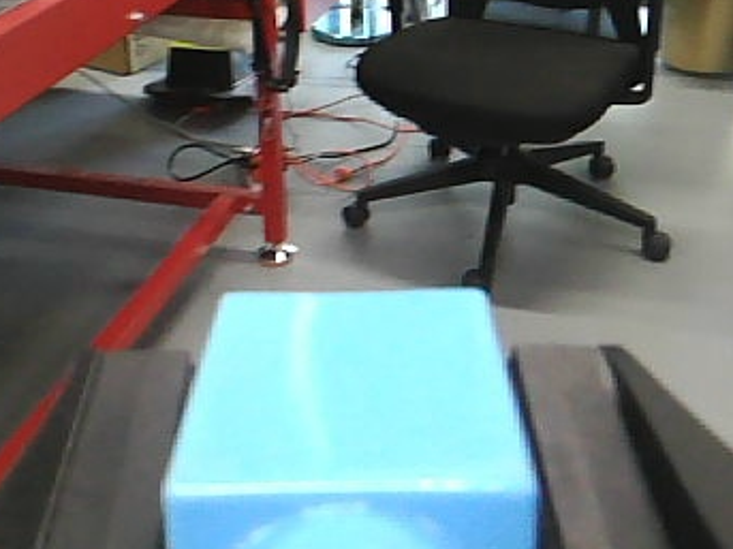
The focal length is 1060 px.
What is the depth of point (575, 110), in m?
1.848
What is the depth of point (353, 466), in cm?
8.5
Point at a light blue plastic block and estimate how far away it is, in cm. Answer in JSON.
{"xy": [353, 494], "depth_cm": 8.3}
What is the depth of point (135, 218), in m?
2.320
